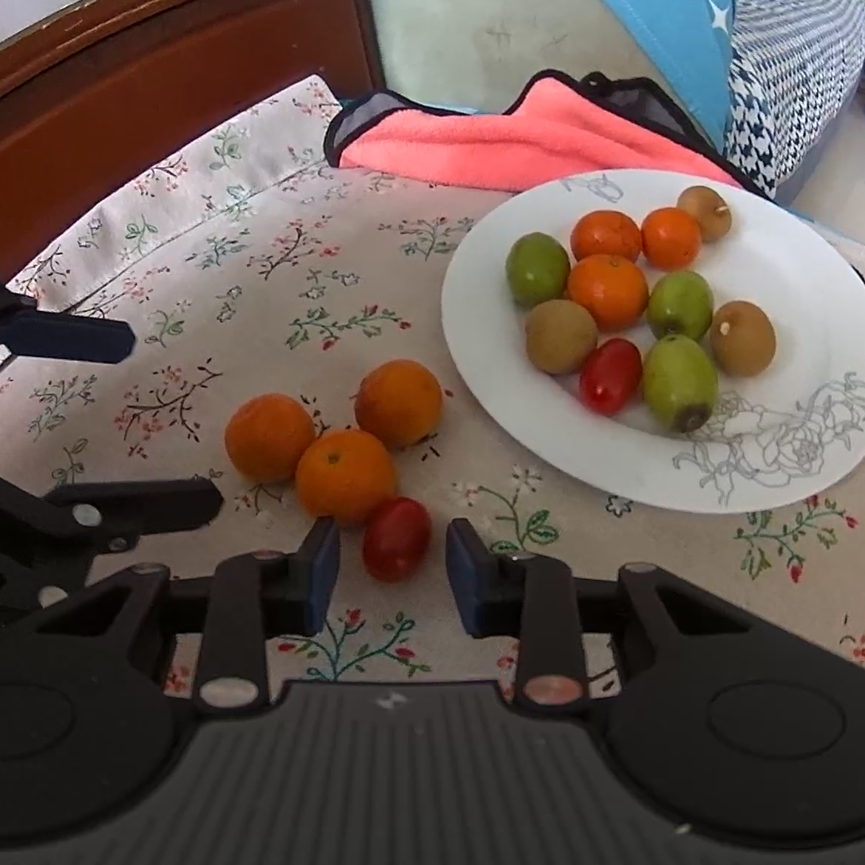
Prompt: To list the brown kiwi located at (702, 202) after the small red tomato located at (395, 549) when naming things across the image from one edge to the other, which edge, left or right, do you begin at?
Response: Left

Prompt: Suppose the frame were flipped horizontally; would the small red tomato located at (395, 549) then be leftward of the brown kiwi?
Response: No

